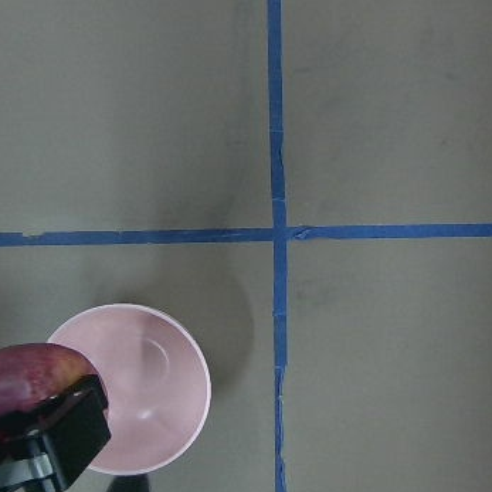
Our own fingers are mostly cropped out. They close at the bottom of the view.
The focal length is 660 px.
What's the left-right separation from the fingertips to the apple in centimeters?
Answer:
14.8 cm to the left.
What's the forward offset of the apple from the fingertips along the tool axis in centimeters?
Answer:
About 14.4 cm.
